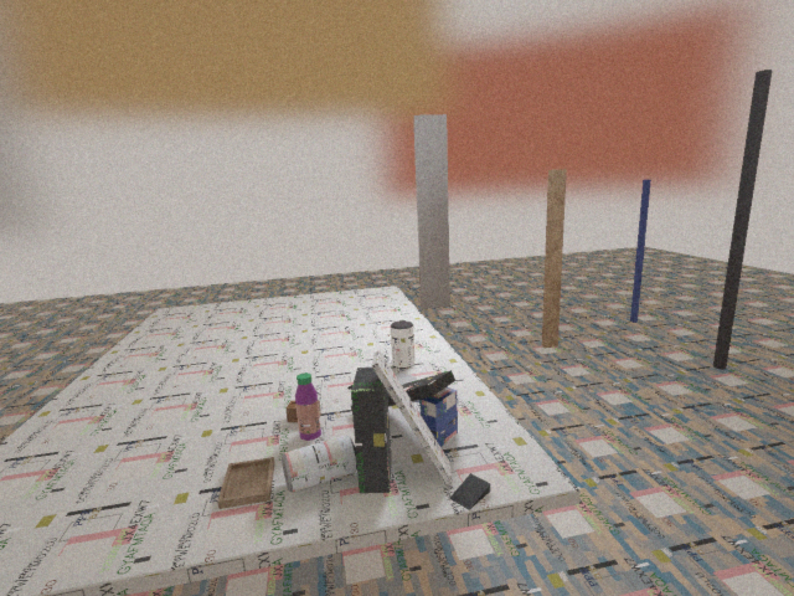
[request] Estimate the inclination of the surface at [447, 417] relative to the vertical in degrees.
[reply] 0 deg.
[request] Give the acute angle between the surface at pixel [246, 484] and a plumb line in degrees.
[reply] 90 deg.
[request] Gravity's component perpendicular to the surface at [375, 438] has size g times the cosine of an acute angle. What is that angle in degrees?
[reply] 90 deg.
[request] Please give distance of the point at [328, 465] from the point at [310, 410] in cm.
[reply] 16.2cm.
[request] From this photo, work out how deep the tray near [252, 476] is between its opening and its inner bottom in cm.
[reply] 0.9cm.
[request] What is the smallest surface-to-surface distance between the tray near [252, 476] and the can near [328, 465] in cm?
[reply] 2.2cm.
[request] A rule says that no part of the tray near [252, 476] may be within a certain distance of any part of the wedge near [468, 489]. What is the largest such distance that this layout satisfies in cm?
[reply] 29.9cm.
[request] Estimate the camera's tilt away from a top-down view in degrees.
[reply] 75 deg.
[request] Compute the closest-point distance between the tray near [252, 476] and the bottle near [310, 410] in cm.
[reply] 8.5cm.
